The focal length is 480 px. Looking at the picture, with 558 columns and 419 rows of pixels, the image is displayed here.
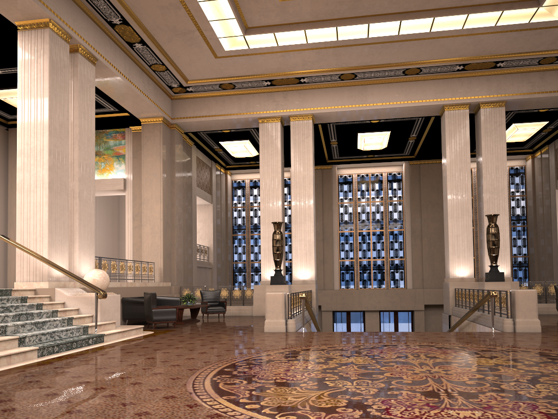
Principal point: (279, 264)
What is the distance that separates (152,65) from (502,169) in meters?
10.7

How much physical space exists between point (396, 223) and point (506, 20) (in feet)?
36.2

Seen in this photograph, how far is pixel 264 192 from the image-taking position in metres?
15.4

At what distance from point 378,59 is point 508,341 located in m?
9.22

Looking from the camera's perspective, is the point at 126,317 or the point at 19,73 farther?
the point at 126,317

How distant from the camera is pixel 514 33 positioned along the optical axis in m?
12.3

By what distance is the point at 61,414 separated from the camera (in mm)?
3705

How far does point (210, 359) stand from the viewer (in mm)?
6314

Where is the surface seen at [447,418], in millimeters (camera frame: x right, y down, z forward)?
(1216, 1110, 3462)

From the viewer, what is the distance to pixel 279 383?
15.7 feet

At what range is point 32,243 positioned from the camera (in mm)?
9520

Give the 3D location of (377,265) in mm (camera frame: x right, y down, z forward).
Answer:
(4510, 34, 22012)

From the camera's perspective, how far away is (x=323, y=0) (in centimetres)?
1098

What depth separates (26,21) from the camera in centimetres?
967

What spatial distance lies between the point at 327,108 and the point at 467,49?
423 centimetres

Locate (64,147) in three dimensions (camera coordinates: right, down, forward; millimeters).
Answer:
(-4507, -2452, 10065)

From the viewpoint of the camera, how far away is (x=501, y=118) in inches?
567

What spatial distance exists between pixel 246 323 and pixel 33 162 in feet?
19.5

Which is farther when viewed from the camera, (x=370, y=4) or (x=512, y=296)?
(x=370, y=4)

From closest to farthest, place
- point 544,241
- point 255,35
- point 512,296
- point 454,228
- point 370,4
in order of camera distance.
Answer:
point 512,296 < point 370,4 < point 255,35 < point 454,228 < point 544,241

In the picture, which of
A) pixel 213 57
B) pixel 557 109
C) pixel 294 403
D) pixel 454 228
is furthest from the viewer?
pixel 557 109

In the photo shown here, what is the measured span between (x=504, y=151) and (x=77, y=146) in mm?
11817

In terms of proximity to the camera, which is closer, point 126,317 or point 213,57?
point 126,317
